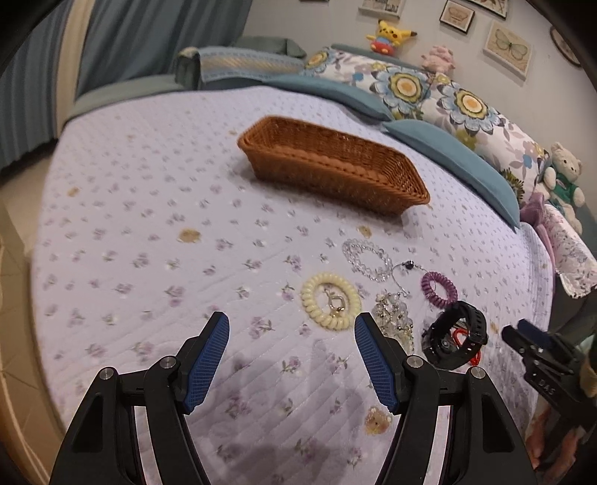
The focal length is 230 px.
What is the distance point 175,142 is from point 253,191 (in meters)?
0.22

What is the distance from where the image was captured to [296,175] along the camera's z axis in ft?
1.00

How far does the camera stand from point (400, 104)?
2.666 feet

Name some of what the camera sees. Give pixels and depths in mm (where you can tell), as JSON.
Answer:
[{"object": "bedspread", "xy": [156, 156], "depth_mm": 302}, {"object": "cream coil hair tie", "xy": [330, 298]}, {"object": "woven brown wicker basket", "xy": [335, 164]}, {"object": "black watch", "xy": [456, 335], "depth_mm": 199}, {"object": "clear faceted bead bracelet", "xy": [367, 257]}, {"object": "dark pendant", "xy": [410, 265], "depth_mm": 266}]

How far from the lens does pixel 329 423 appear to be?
0.12 m

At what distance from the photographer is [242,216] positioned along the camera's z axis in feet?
0.82

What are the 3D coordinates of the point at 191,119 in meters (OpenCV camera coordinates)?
(-0.253, -0.338, 0.461)

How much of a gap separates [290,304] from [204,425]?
0.386 feet

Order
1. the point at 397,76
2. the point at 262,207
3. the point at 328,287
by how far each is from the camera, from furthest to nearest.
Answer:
the point at 397,76
the point at 262,207
the point at 328,287

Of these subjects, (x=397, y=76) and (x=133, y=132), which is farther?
(x=397, y=76)

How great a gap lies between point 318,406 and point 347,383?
3.0cm

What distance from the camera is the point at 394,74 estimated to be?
2.542 feet

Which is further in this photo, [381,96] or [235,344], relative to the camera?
[381,96]

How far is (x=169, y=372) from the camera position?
67 millimetres

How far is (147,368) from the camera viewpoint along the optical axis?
119mm

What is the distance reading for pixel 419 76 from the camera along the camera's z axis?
29.03 inches

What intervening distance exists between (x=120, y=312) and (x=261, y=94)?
3.219 ft

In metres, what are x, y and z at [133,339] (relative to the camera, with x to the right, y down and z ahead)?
(-0.115, 0.061, 0.128)
